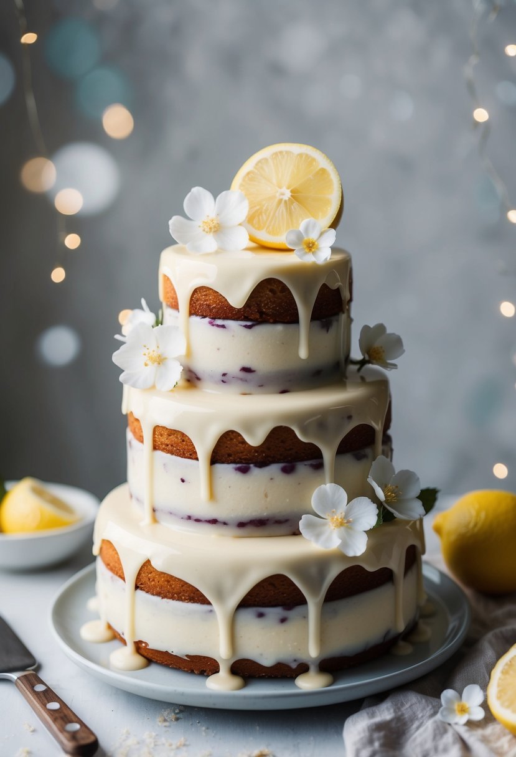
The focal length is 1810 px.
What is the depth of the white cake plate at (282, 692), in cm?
94.3
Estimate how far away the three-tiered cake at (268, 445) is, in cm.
94.4
